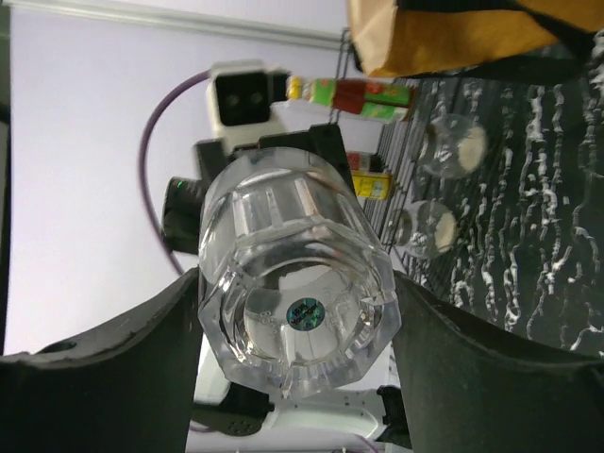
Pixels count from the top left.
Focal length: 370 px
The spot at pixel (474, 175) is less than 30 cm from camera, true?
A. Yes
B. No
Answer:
B
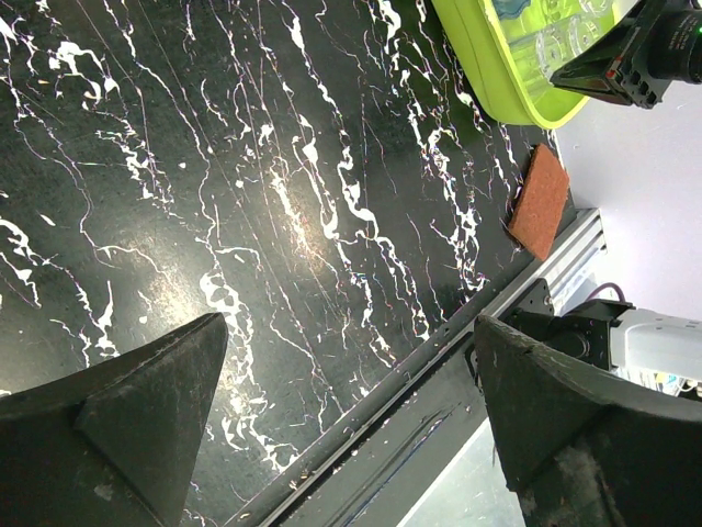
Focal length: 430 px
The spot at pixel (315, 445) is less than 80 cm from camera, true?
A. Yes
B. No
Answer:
A
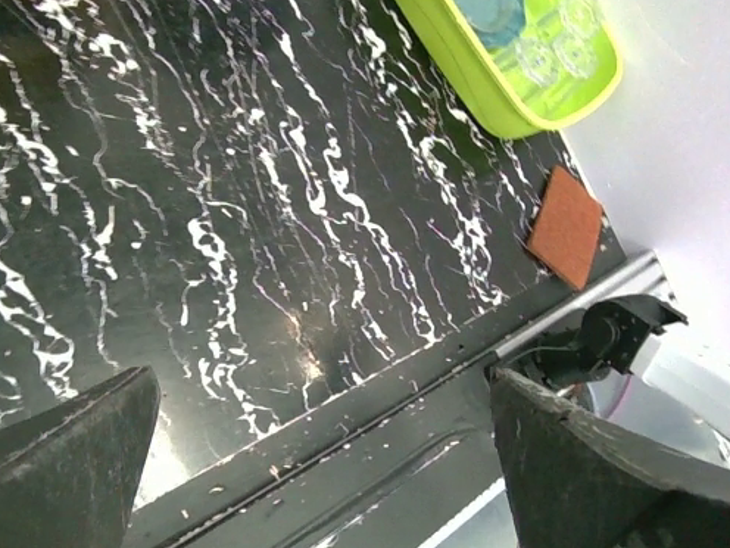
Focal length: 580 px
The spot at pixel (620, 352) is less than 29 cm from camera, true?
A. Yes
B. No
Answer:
B
